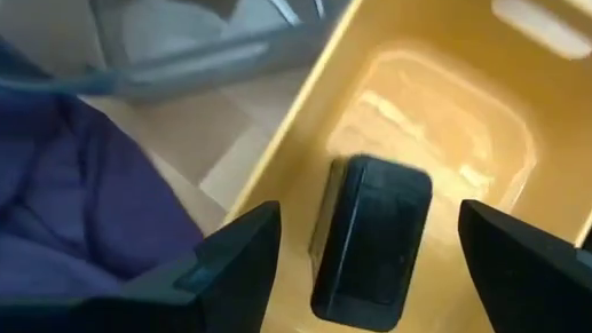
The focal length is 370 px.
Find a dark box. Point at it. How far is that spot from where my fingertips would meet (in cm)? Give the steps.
Where the fingertips would meet: pixel (378, 217), depth ~ 10.9 cm
Dark box: pixel (370, 239), depth ~ 12.7 cm
Ahead = object depth - fingertip depth = 12.7 - 10.9 = 1.8 cm
Right of the fingertips ~ -0.1 cm
Down from the fingertips ~ 1.1 cm
Distance = sqrt(ahead**2 + right**2 + down**2) = sqrt(1.8**2 + (-0.1)**2 + 1.1**2) = 2.1 cm
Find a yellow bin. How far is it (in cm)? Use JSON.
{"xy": [479, 97], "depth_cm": 21.7}
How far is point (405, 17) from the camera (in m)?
0.193
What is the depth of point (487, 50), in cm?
19.4
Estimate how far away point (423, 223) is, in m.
0.131
